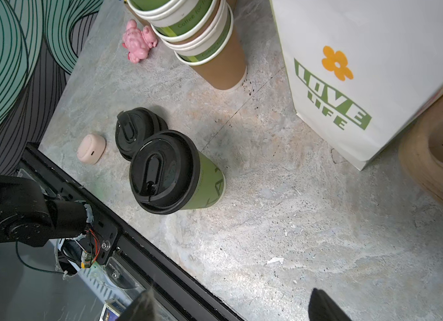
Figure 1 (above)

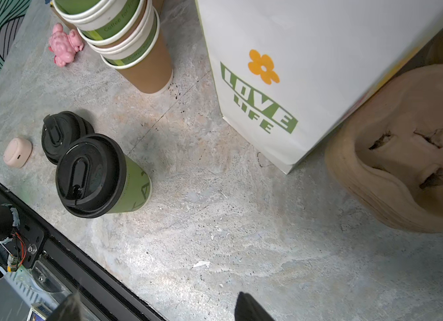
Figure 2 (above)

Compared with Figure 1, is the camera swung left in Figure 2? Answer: No
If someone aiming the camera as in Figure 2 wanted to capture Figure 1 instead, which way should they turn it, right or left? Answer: Left
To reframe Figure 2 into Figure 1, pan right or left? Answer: Left
